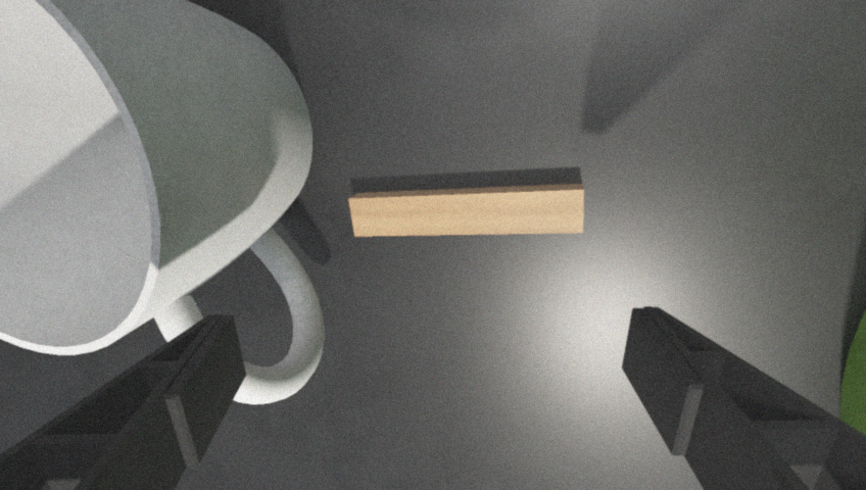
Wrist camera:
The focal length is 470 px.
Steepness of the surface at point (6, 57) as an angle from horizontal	85°
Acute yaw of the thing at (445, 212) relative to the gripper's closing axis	5°
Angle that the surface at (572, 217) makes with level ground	0°
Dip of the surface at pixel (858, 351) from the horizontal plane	82°
